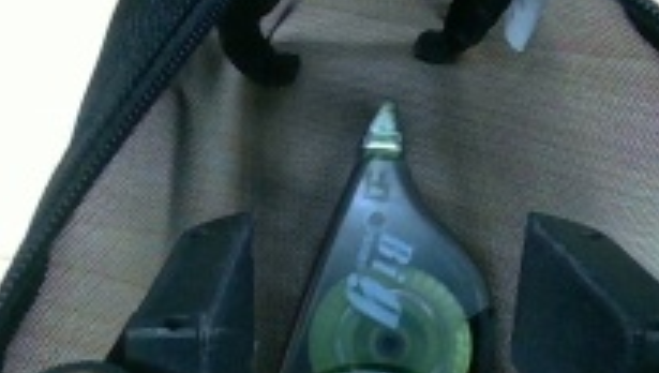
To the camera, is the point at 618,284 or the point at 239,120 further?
the point at 239,120

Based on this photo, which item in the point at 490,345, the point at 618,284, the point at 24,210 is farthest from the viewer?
the point at 24,210

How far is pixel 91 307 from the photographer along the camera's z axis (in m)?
0.152

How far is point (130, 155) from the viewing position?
0.167 meters

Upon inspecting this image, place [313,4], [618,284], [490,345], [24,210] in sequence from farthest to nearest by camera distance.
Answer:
[313,4] → [24,210] → [490,345] → [618,284]

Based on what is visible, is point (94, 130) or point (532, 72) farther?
point (532, 72)

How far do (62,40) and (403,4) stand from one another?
8.8 cm

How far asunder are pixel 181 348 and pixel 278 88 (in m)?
0.110

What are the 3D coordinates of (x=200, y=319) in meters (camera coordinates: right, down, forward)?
(-0.014, 0.014, 0.073)

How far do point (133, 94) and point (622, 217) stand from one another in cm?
11.6

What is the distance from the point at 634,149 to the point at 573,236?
0.270 feet

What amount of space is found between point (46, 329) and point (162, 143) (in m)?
0.050

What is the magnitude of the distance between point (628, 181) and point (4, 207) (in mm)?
145

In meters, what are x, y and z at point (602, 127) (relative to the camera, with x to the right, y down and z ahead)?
(0.065, -0.014, 0.168)

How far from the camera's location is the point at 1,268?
0.512 feet

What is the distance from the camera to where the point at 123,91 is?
0.296ft

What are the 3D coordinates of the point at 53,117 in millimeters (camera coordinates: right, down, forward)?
(-68, -17, 172)

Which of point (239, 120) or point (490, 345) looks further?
point (239, 120)

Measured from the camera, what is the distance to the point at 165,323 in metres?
0.073

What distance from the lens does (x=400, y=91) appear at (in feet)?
0.567

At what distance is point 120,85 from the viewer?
0.301ft

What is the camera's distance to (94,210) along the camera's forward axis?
0.162m

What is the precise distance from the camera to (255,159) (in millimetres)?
166
